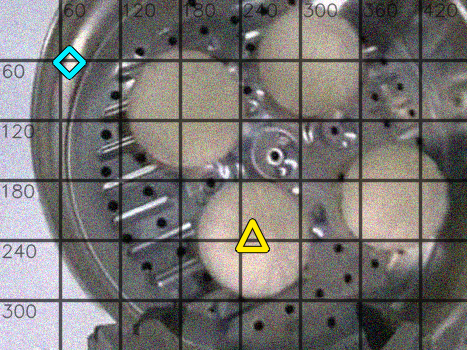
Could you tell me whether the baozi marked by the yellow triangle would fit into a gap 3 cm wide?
no
